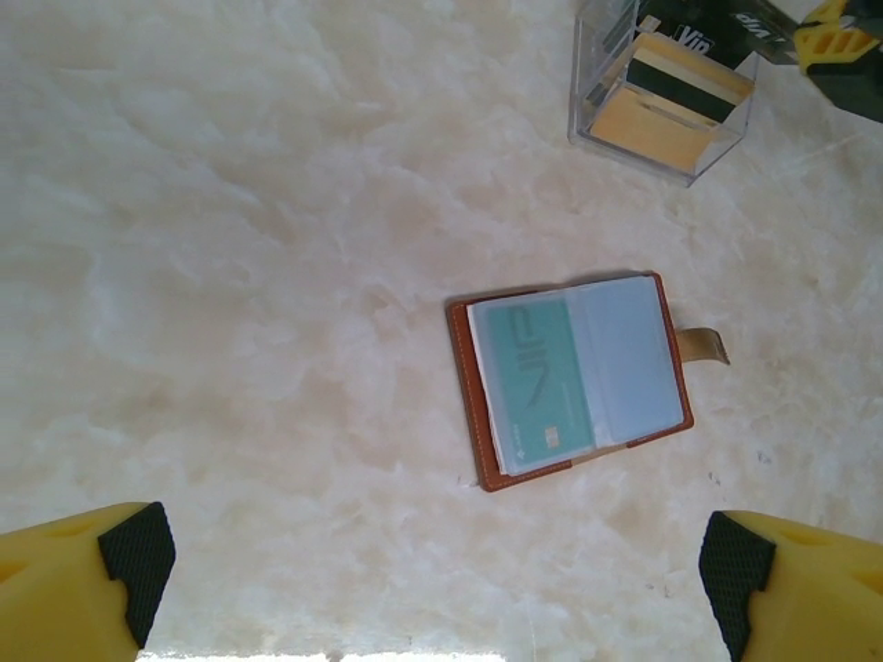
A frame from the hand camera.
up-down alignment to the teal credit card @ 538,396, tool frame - 0.090 metres down
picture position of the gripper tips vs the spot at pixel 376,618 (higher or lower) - higher
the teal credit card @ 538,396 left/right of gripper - right
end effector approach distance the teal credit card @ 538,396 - 0.186 metres
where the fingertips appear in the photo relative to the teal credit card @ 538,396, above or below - below
